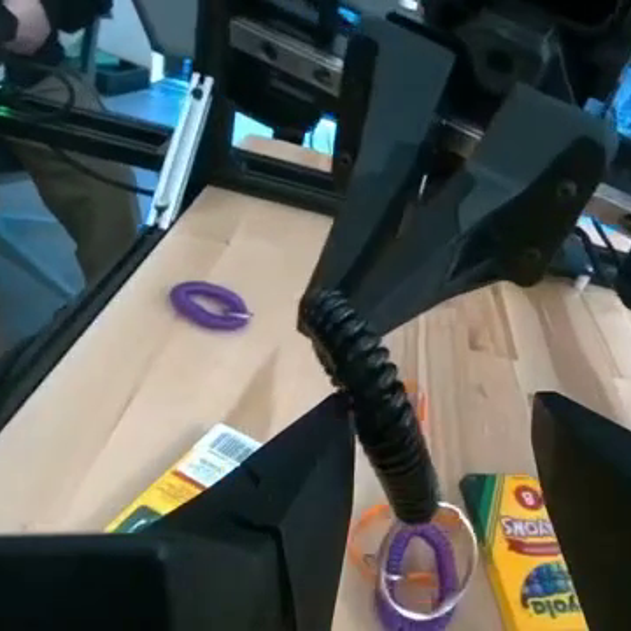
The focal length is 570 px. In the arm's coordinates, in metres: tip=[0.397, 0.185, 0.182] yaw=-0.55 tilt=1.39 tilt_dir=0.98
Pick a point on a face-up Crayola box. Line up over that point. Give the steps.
Face-up Crayola box: pixel (526, 570)
Where the gripper would land: below the picture
Error right in the picture ≈ 0.096 m
Error up in the picture ≈ 0.100 m
Picture right, in the arm's axes = (cos(yaw), sin(yaw)) = (cos(-0.55), sin(-0.55)) = (0.853, -0.523)
Picture up, in the arm's axes = (-sin(yaw), cos(yaw)) = (0.523, 0.853)
Move = error right × picture right + error up × picture up = 0.096 × (0.853, -0.523) + 0.100 × (0.523, 0.853) = (0.134, 0.035) m
New position = tip + move = (0.397, 0.185) + (0.134, 0.035) = (0.531, 0.220) m
Length of the move = √(0.134² + 0.035²) = 0.138 m
Already lined up (within 0.02 m)? 0.138 ≥ 0.02, so no
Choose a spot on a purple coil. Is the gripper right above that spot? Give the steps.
Purple coil: pixel (433, 537)
Where the gripper would land: below the picture
Error right in the picture ≈ 0.044 m
Error up in the picture ≈ 0.106 m
Picture right, in the arm's axes = (cos(yaw), sin(yaw)) = (cos(-0.55), sin(-0.55)) = (0.853, -0.523)
Picture up, in the arm's axes = (-sin(yaw), cos(yaw)) = (0.523, 0.853)
Move = error right × picture right + error up × picture up = 0.044 × (0.853, -0.523) + 0.106 × (0.523, 0.853) = (0.093, 0.067) m
New position = tip + move = (0.397, 0.185) + (0.093, 0.067) = (0.490, 0.252) m
Length of the move = √(0.093² + 0.067²) = 0.115 m
Lined up (within 0.02 m)? 0.115 ≥ 0.02, so no
